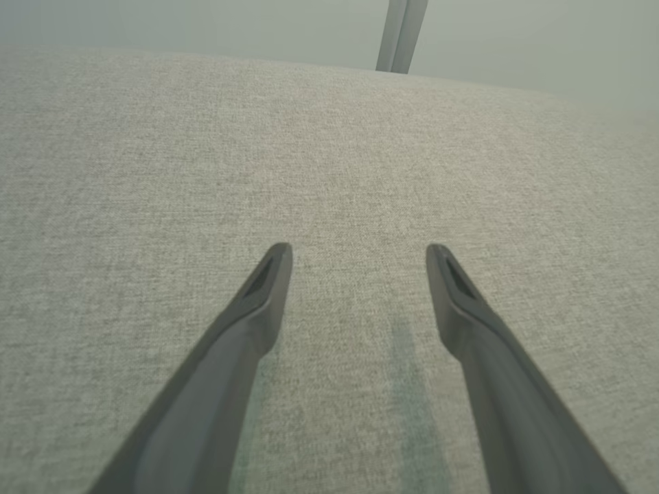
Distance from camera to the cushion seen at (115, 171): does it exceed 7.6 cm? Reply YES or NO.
YES

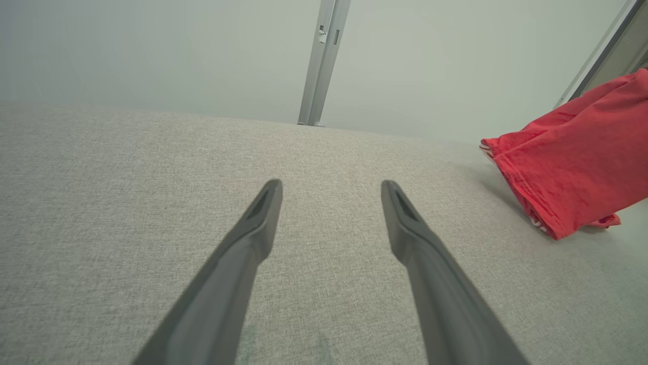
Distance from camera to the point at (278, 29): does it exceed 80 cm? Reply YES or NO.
NO

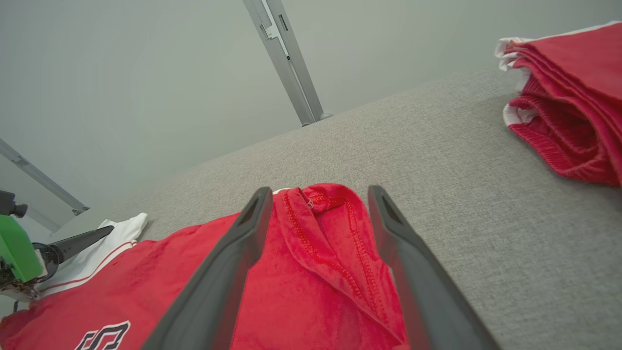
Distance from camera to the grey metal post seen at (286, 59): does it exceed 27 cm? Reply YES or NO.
YES

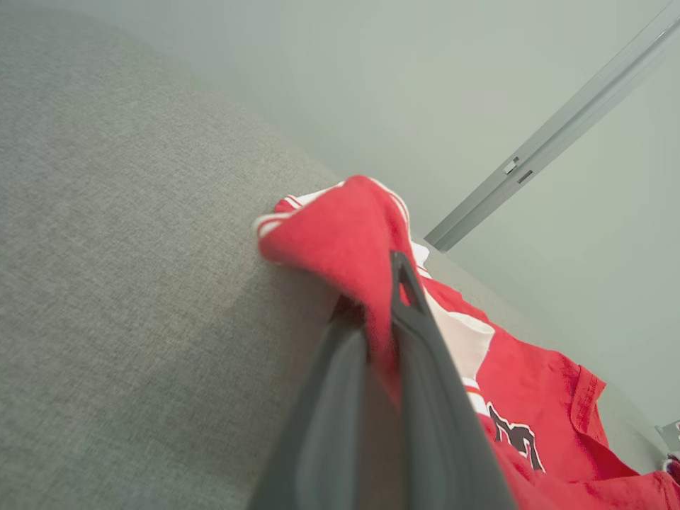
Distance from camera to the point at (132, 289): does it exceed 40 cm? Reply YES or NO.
NO

